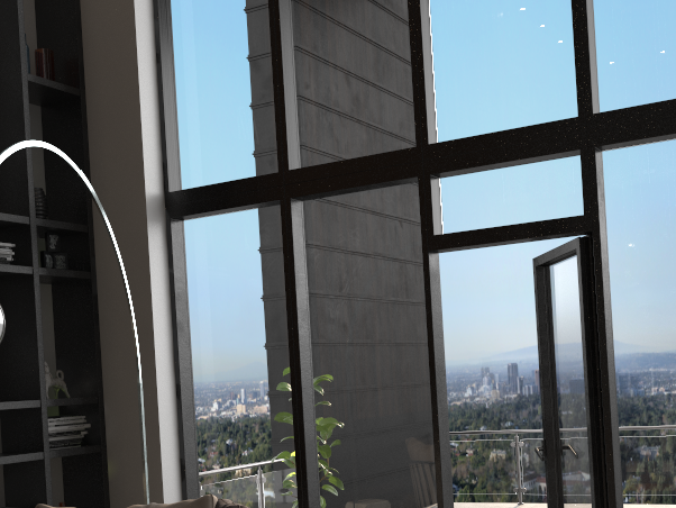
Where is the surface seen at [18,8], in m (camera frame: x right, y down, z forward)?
(-1.78, -1.35, 5.79)

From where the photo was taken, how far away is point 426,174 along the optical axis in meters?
5.11

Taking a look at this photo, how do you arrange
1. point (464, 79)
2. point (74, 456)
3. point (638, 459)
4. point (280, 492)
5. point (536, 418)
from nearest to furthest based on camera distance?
point (638, 459)
point (464, 79)
point (280, 492)
point (74, 456)
point (536, 418)

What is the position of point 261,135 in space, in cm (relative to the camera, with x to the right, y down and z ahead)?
(-44, -67, 579)

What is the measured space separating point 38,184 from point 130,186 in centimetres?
66

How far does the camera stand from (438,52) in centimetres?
525

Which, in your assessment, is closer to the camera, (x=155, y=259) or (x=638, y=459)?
(x=638, y=459)

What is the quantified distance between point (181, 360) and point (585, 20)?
2936 mm

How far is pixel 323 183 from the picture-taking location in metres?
5.42

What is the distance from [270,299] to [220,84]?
51.6 inches

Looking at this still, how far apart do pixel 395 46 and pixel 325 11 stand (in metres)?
0.51

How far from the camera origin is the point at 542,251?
75.1 feet

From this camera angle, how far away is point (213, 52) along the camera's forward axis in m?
6.01

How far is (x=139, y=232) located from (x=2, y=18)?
4.58ft

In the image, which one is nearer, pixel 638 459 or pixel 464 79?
pixel 638 459

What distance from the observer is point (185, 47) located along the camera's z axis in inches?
241

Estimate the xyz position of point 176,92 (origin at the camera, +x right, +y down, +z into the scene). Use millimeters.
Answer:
(-967, -957, 6136)

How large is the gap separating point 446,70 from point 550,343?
157cm

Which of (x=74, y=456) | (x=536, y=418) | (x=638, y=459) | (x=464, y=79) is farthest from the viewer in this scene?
(x=536, y=418)

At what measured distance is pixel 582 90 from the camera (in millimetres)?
4724

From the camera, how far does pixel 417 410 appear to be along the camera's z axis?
5136 millimetres

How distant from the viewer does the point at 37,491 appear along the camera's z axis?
5.47 metres

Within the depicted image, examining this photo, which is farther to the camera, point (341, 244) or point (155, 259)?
point (155, 259)
